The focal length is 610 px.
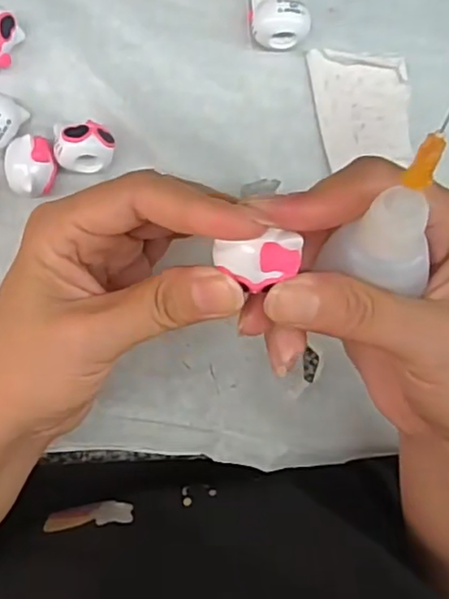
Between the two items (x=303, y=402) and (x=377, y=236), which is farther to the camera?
(x=303, y=402)

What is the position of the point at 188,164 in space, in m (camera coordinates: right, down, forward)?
(-0.017, -0.062, 0.276)

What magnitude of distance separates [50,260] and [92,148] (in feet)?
0.259

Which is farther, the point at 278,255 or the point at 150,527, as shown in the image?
the point at 150,527

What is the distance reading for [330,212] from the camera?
0.178 meters

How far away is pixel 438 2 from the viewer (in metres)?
0.295

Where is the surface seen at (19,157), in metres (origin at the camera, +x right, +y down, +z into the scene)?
(-0.087, -0.060, 0.247)

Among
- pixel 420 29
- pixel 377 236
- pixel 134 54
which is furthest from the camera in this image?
pixel 420 29

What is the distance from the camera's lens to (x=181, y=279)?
0.604 ft

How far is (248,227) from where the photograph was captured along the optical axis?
0.169 m

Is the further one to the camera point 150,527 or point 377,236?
point 150,527

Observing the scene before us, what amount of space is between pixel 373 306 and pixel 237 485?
14.4 cm

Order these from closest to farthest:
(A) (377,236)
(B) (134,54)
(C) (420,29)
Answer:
(A) (377,236), (B) (134,54), (C) (420,29)

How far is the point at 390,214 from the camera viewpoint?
0.169 meters

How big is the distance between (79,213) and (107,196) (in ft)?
0.036

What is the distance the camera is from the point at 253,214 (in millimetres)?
168

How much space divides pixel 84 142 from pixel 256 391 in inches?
5.36

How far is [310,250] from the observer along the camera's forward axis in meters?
0.201

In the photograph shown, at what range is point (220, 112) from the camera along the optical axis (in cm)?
27.8

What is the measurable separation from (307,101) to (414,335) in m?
0.144

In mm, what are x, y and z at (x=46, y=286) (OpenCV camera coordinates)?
(-57, -4, 190)

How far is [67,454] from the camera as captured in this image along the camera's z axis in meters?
0.277

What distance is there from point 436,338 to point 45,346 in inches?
4.50
